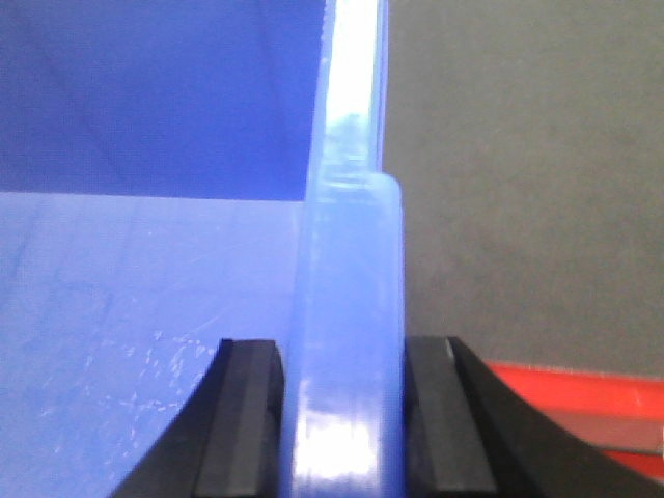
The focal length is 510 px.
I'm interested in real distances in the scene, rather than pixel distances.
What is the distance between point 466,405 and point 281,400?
34mm

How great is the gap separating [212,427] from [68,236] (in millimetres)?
272

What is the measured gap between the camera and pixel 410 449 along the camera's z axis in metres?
0.089

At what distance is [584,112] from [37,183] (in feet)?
1.832

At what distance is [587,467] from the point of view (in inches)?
2.68

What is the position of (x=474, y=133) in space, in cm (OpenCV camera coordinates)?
(16.2, -11.2, 58.4)

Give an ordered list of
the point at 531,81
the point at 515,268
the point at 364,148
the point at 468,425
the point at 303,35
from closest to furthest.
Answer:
the point at 468,425 → the point at 364,148 → the point at 303,35 → the point at 515,268 → the point at 531,81

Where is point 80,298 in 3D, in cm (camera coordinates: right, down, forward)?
(-14.4, 3.8, 29.7)

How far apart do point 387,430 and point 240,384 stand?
2.8cm

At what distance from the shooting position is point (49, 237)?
31.5 centimetres

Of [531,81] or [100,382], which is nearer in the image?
[100,382]

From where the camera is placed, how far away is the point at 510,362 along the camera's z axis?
42.3 cm

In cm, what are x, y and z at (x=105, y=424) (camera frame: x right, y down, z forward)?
(-11.4, 9.8, 26.2)

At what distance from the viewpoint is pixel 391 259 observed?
0.381 ft

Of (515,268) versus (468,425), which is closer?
(468,425)

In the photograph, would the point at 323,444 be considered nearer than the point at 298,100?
Yes

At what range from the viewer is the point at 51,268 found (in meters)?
0.305

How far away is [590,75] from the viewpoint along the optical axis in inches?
25.08

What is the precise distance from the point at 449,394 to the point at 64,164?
28.5 cm

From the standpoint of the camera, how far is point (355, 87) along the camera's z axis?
0.504 ft

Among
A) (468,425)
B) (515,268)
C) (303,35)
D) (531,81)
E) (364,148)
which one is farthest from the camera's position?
(531,81)

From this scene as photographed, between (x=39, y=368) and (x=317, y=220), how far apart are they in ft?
0.761

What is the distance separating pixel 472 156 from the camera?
56.4 centimetres
